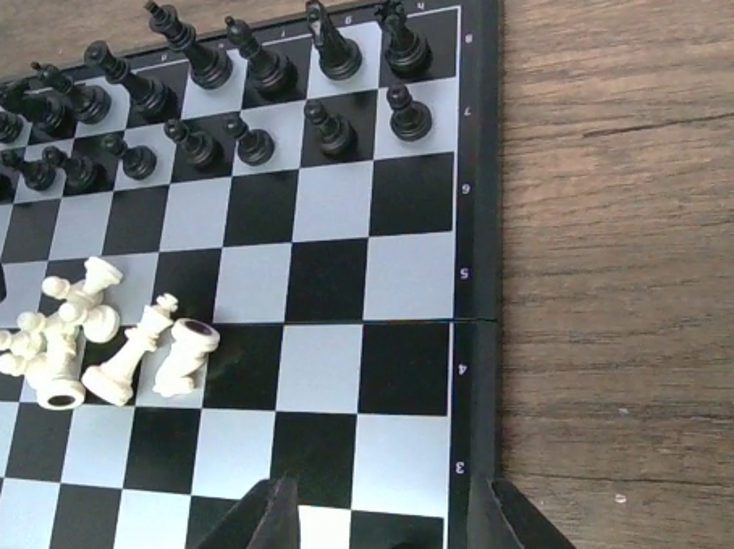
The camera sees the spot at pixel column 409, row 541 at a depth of twenty centimetres.
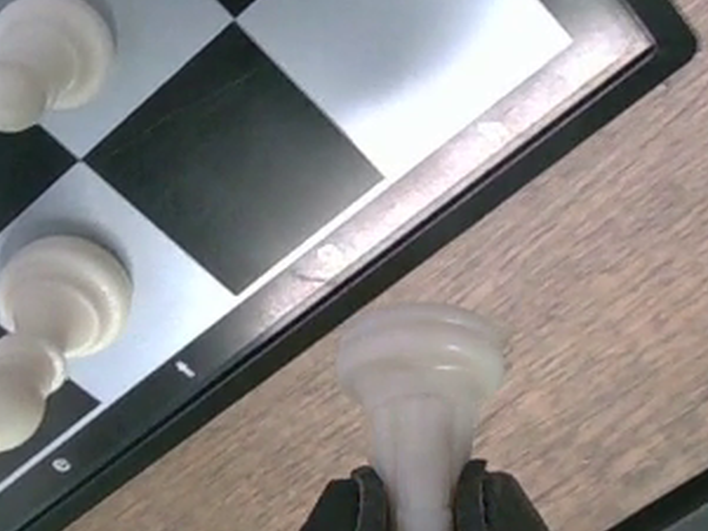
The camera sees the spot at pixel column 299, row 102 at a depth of thirteen centimetres.
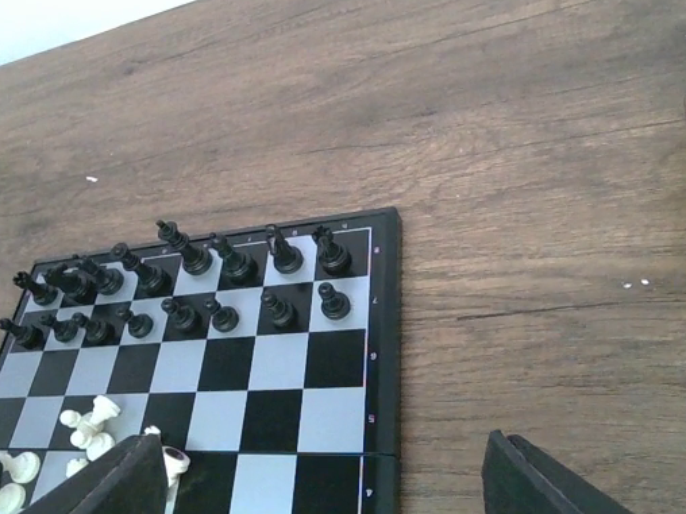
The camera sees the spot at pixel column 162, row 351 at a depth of thirty-one centimetres.
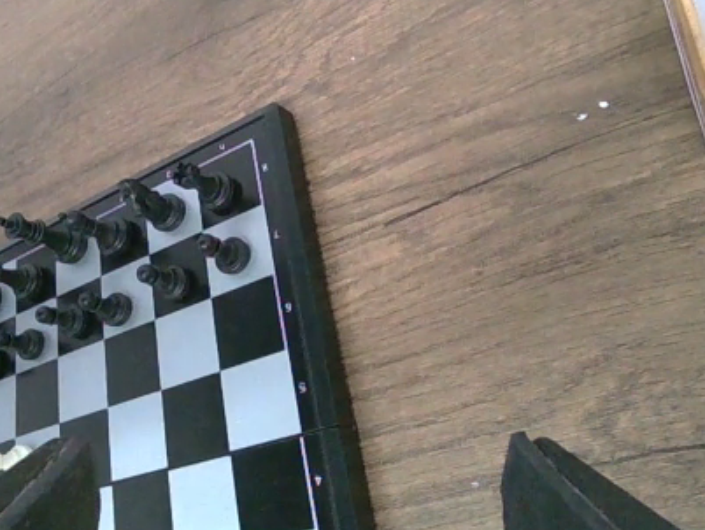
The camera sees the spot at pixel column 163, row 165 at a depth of thirty-two centimetres.
